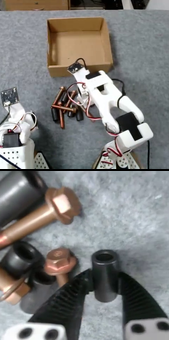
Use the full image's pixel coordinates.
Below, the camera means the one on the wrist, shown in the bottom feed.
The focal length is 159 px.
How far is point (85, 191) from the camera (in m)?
0.097
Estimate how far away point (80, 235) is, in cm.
11.1
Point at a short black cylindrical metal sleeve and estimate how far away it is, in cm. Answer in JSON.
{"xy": [105, 268], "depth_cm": 10.4}
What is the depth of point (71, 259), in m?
0.115
